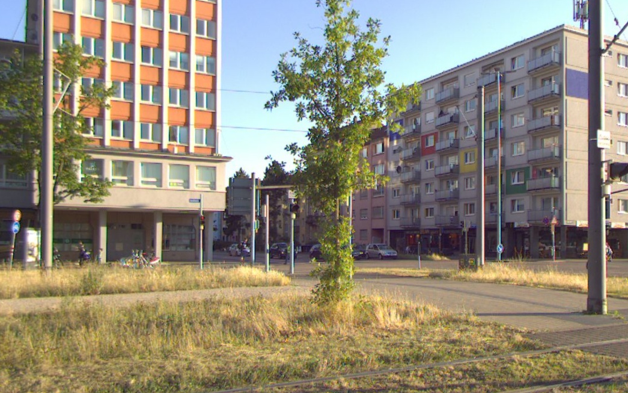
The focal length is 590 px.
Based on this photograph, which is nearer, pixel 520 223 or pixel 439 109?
pixel 520 223

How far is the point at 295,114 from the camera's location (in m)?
9.92

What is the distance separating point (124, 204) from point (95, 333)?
40250mm

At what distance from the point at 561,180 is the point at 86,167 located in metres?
40.4

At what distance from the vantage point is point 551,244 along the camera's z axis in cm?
5212

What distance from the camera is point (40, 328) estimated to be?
10039mm

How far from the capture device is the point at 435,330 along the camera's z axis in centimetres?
904

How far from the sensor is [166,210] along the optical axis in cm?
5317

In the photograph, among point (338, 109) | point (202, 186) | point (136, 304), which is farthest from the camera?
point (202, 186)

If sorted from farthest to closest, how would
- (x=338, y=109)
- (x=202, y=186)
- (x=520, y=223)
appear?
(x=520, y=223) → (x=202, y=186) → (x=338, y=109)

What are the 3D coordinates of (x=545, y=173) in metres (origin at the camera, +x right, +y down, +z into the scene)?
(21.58, -2.14, 53.82)

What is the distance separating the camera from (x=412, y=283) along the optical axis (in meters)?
15.8

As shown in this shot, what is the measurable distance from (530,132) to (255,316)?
5353cm

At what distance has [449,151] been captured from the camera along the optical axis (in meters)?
69.2

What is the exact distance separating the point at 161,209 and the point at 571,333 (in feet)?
155

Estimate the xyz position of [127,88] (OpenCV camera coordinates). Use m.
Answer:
(-14.01, -7.80, 46.67)

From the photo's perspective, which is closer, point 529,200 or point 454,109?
point 529,200

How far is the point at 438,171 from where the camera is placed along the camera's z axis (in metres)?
69.5

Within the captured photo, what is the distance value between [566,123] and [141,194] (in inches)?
1496

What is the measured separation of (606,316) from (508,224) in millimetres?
51839

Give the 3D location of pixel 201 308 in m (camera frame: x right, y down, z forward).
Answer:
(-2.20, 2.13, 11.78)

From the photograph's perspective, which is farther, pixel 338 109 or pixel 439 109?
pixel 439 109

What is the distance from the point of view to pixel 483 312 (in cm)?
1096
